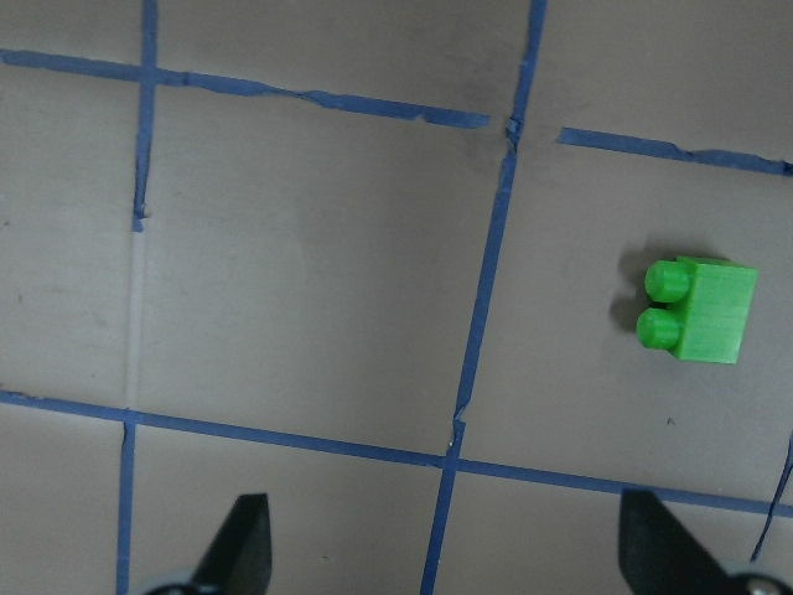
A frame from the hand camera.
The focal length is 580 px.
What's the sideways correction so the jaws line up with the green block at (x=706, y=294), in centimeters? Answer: 17.7 centimeters right, roughly.
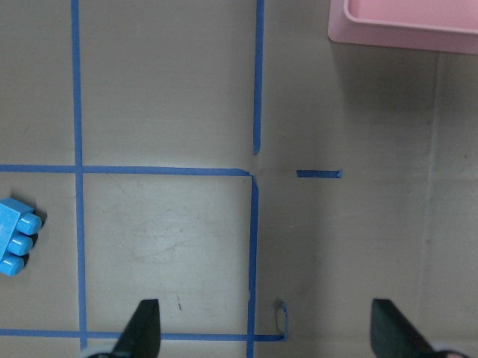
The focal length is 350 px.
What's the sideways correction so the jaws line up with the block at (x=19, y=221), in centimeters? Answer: 30.4 centimeters left, roughly.
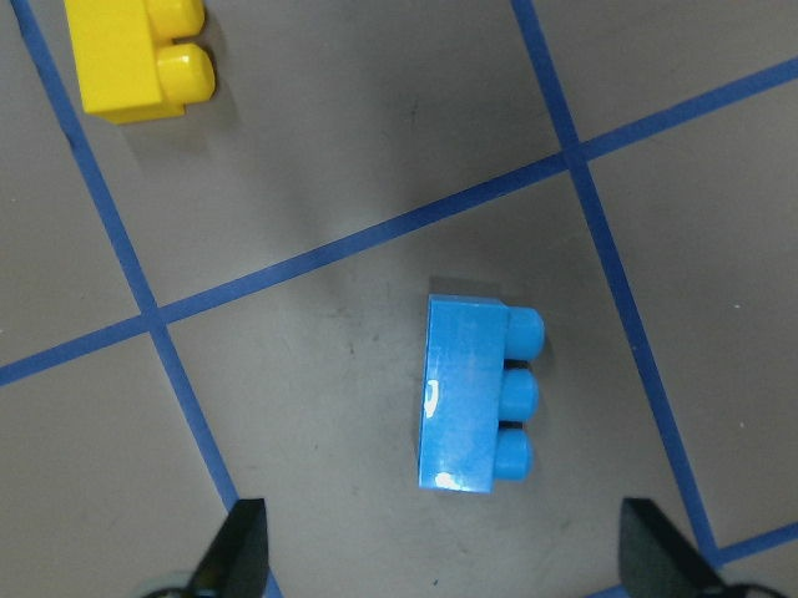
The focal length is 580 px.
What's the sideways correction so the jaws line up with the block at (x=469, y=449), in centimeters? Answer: 2.0 centimeters right, roughly.
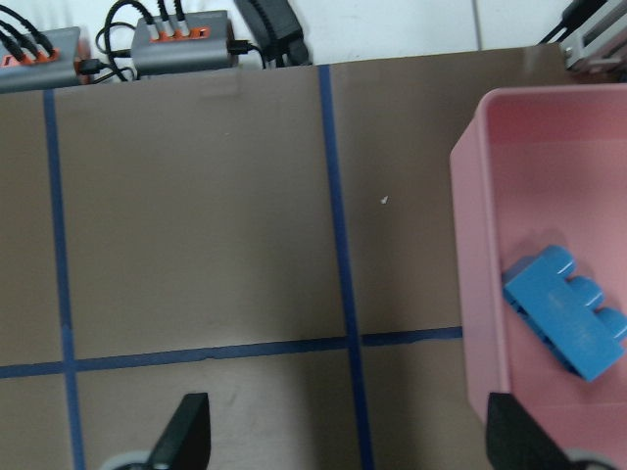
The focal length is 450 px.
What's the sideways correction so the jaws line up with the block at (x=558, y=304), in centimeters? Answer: 16.9 centimeters right, roughly.
